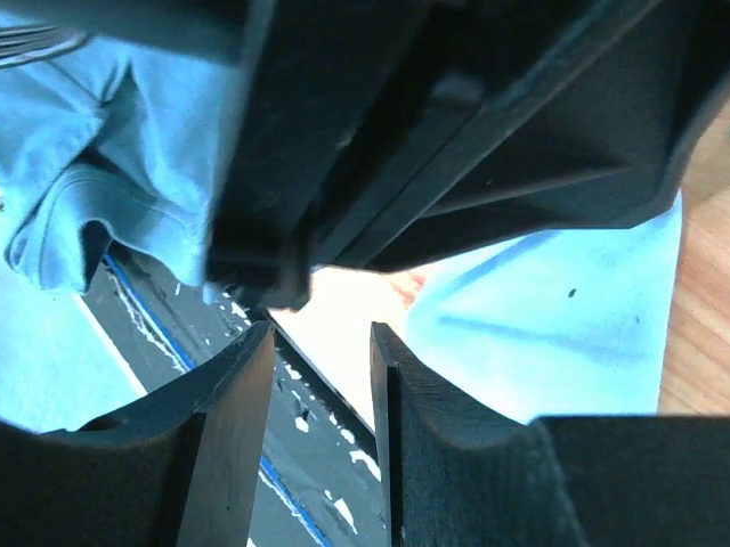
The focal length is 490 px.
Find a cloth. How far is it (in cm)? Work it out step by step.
Position in the image: (541, 312)
Edges: (407, 323), (670, 304)
Size in the image = √((670 − 407)² + (323 − 304)²) = 264 px
Real size ≈ 8.2 cm
Depth = focal length × real size / size in the image = 490 × 8.2 / 264 = 15.2 cm
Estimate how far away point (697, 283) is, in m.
0.122
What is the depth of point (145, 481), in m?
0.053
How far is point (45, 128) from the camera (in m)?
0.245
